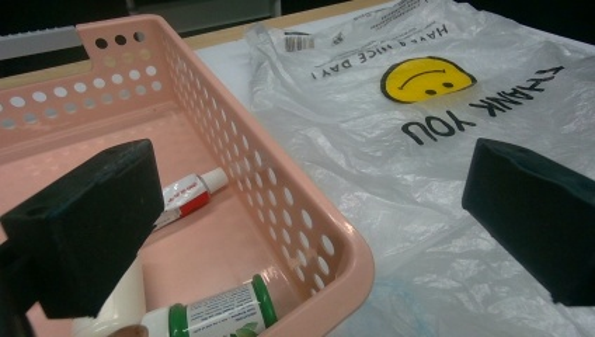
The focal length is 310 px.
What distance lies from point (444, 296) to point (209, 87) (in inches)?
7.44

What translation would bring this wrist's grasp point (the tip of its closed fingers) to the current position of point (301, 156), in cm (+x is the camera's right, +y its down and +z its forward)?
(-0.2, -0.6, 15.4)

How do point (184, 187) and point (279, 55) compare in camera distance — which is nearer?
point (184, 187)

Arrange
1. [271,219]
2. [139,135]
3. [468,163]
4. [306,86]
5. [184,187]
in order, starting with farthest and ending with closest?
[306,86]
[139,135]
[468,163]
[184,187]
[271,219]

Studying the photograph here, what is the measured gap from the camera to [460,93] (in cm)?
32.9

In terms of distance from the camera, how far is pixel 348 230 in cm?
11.0

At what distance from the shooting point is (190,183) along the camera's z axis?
8.29 inches

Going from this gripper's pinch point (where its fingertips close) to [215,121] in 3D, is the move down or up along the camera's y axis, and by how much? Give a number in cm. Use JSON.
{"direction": "up", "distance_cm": 2.8}

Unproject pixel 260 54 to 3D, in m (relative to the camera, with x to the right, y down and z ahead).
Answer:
(-0.049, -0.150, 0.396)

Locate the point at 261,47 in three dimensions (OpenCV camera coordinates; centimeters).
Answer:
(-4.9, -16.5, 41.2)

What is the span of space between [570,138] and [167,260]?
0.35 meters

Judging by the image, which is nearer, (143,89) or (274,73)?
(143,89)

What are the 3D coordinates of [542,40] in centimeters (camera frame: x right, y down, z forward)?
(33.7, -17.8, 41.7)

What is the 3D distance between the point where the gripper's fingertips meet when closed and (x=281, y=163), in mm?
31

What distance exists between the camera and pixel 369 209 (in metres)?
0.22

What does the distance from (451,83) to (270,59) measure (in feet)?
0.71

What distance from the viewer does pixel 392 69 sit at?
362 millimetres

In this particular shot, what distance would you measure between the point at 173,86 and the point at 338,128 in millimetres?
167

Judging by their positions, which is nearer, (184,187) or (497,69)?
(184,187)

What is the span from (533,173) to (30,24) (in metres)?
1.91

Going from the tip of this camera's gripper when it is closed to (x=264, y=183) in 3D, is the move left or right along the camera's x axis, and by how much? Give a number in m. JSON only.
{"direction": "left", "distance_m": 0.022}

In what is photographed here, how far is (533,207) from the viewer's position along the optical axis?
0.06 meters

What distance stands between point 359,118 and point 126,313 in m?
0.24

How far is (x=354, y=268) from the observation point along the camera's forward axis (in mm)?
101

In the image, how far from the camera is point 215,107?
0.641 ft

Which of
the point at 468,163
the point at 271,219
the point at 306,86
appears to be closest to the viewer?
the point at 271,219

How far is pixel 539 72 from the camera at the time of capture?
36.5cm
